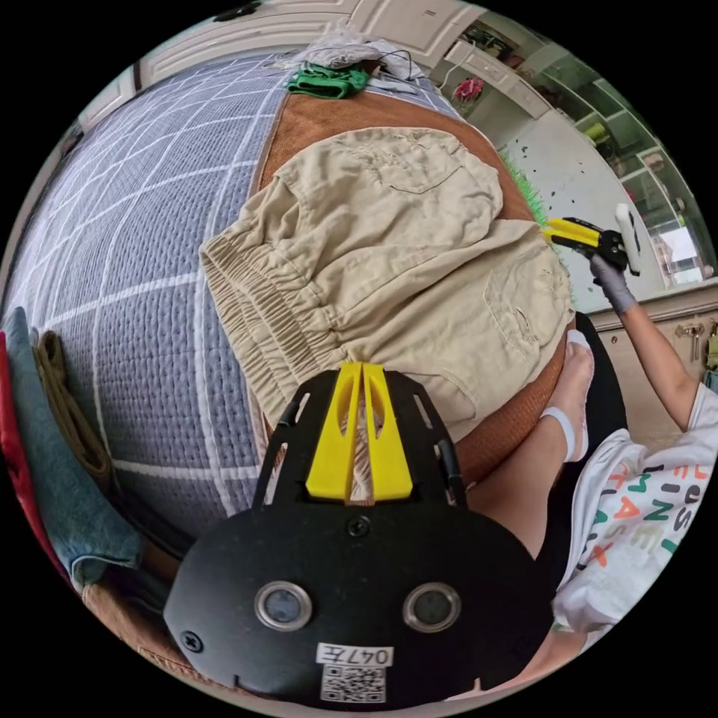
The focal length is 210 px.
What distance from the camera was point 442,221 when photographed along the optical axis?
36.0cm

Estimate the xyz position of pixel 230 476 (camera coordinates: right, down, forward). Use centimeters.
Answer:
(-19.8, 16.8, 25.7)

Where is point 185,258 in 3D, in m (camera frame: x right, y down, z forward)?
(-0.307, -0.186, 0.260)

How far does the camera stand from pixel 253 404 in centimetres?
27.8

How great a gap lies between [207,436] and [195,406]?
0.159 feet

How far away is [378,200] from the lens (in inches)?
13.44

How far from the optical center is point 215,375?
26.8 centimetres

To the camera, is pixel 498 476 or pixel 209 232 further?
pixel 498 476

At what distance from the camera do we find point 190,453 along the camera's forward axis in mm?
244

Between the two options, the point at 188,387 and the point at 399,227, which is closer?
the point at 188,387

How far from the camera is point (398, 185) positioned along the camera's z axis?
0.358m

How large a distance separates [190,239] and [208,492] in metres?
0.434

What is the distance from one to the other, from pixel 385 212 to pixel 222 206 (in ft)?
1.051

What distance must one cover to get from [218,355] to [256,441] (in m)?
0.140

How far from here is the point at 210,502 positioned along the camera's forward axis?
242 millimetres

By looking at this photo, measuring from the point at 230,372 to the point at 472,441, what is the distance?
446 mm

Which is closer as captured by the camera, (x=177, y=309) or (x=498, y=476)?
(x=177, y=309)

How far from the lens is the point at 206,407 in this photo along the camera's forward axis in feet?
0.853

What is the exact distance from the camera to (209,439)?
0.255 meters

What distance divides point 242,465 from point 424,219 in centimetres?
55.4

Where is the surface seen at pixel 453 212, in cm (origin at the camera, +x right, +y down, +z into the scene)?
(20.6, -33.9, 37.0)
